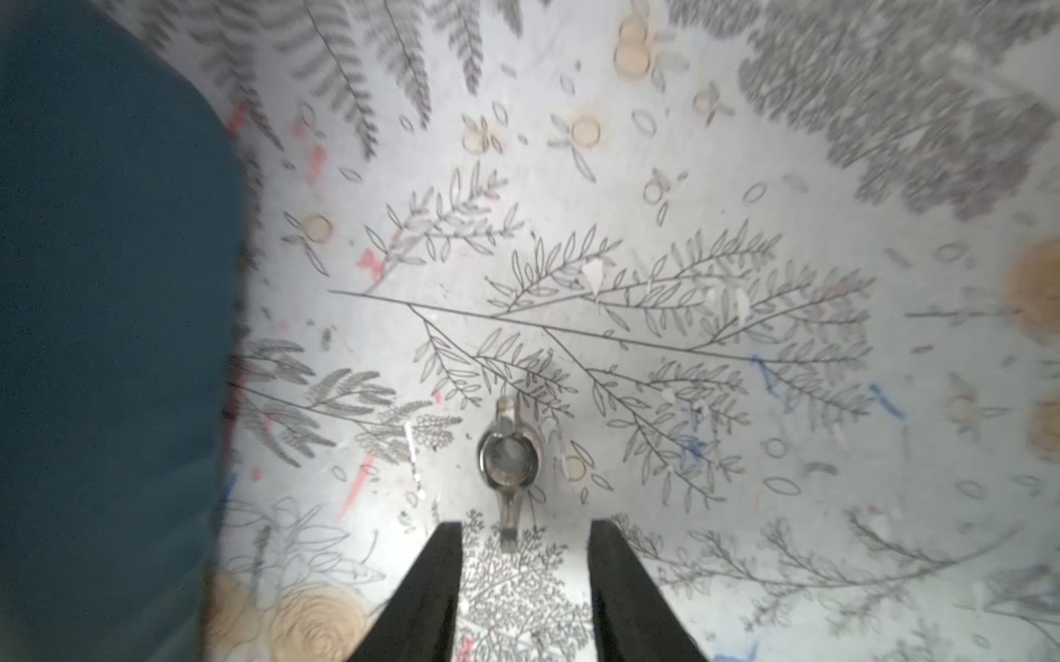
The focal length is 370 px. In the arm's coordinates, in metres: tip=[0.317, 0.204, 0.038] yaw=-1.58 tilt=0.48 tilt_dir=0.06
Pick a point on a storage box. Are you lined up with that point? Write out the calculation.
Storage box: at (116, 288)
Spot straight below the gripper: (528, 511)
Error right in the picture ≈ -0.080 m
Error up in the picture ≈ 0.057 m
Picture right, in the arm's axes = (cos(yaw), sin(yaw)) = (cos(-1.58), sin(-1.58)) = (-0.009, -1.000)
Picture up, in the arm's axes = (-sin(yaw), cos(yaw)) = (1.000, -0.009)
Move = error right * picture right + error up * picture up = -0.080 * (-0.009, -1.000) + 0.057 * (1.000, -0.009) = (0.058, 0.079) m
Goal = tip + move = (0.317, 0.204) + (0.058, 0.079) = (0.375, 0.283) m
Length of the move = sqrt(0.058^2 + 0.079^2) = 0.098 m
Lined up (within 0.02 m)? 0.098 >= 0.02, so no
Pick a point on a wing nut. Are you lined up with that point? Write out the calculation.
Wing nut: at (507, 459)
Spot straight below the gripper: (528, 511)
Error right in the picture ≈ -0.006 m
Error up in the picture ≈ 0.014 m
Picture right, in the arm's axes = (cos(yaw), sin(yaw)) = (cos(-1.58), sin(-1.58)) = (-0.009, -1.000)
Picture up, in the arm's axes = (-sin(yaw), cos(yaw)) = (1.000, -0.009)
Move = error right * picture right + error up * picture up = -0.006 * (-0.009, -1.000) + 0.014 * (1.000, -0.009) = (0.014, 0.006) m
Goal = tip + move = (0.317, 0.204) + (0.014, 0.006) = (0.331, 0.210) m
Length of the move = sqrt(0.014^2 + 0.006^2) = 0.015 m
Lined up (within 0.02 m)? 0.015 < 0.02, so yes
